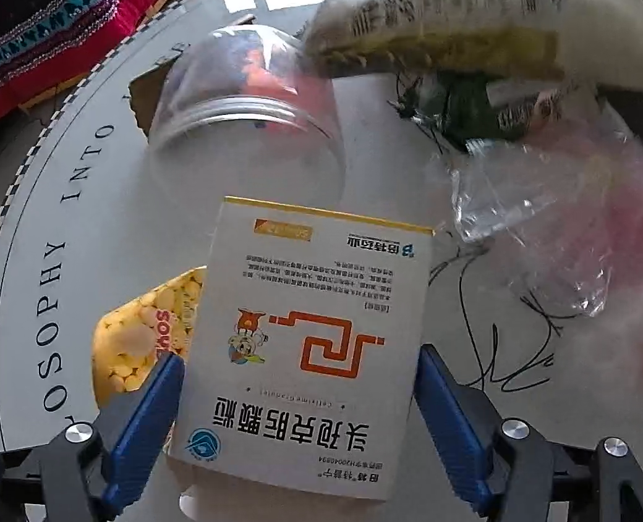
Which lies at the greater depth: the spot at (400, 518) or the spot at (539, 97)? Answer: spot at (539, 97)
From this vantage point, how far off is the spot at (30, 175) (inches)? Round it. Answer: 11
depth of the spot at (11, 97)
Answer in inches. Round it. Answer: 42
Depth estimate for the spot at (380, 344), please. Answer in inches. Round it. Answer: 4
What distance is the spot at (112, 417) from the camera at (inches)? Round it. Answer: 3
Estimate the real-world distance between the spot at (539, 97) and the spot at (11, 97). Answer in inches. Round it. Answer: 70
